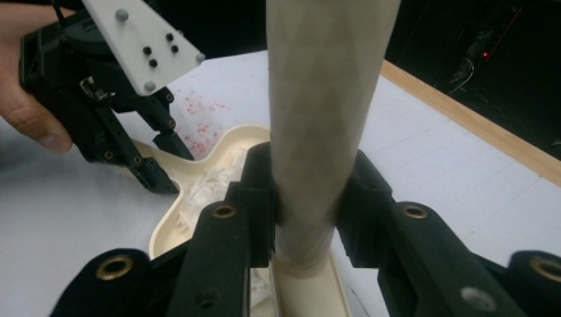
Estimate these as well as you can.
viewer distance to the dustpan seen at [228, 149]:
291 millimetres
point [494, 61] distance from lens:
1615 millimetres
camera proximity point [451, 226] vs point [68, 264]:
point [68, 264]
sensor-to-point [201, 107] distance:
348 millimetres
